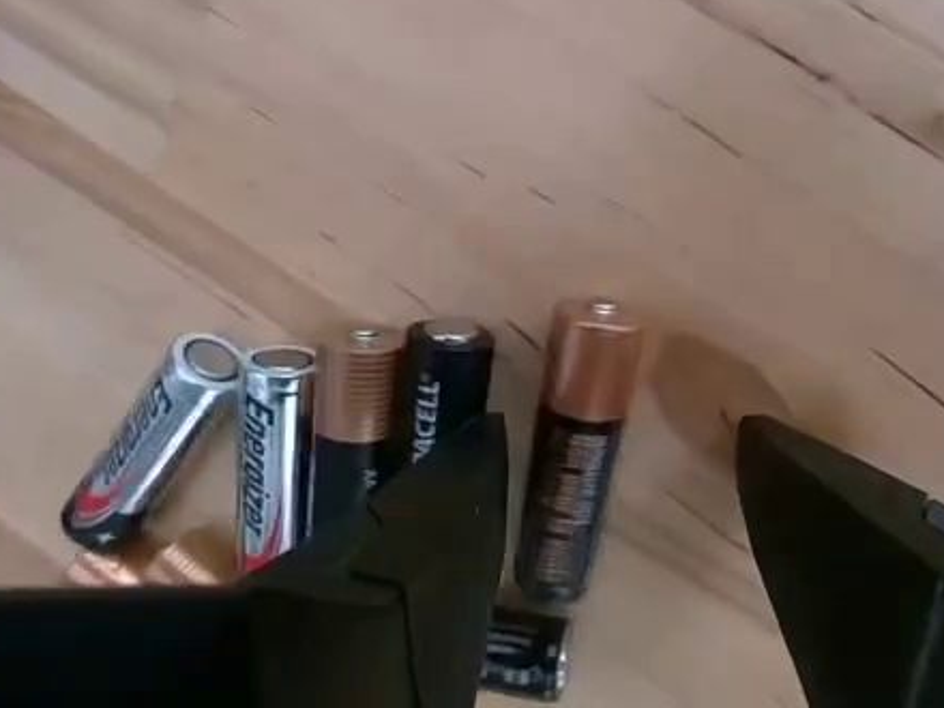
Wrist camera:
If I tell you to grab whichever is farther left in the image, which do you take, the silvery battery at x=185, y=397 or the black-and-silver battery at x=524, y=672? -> The silvery battery.
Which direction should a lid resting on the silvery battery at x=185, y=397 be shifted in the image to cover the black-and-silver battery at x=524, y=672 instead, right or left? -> Right.
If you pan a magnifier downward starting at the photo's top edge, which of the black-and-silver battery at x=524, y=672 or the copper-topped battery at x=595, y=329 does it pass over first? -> The copper-topped battery.
